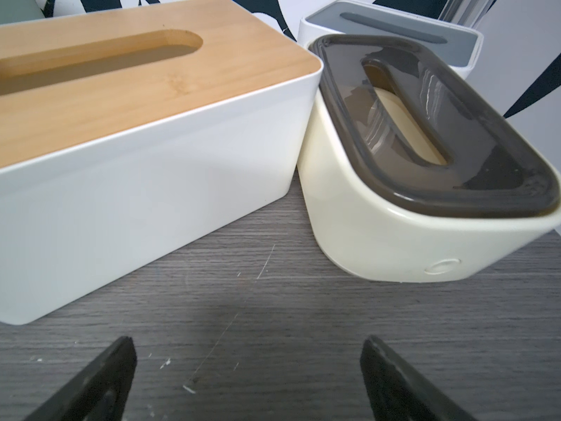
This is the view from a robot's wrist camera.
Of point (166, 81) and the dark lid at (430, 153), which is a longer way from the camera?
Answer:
The dark lid at (430, 153)
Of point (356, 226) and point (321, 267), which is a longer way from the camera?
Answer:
Point (321, 267)
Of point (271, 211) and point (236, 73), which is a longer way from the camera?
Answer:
Point (271, 211)
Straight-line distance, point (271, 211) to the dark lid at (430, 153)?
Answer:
About 4 in
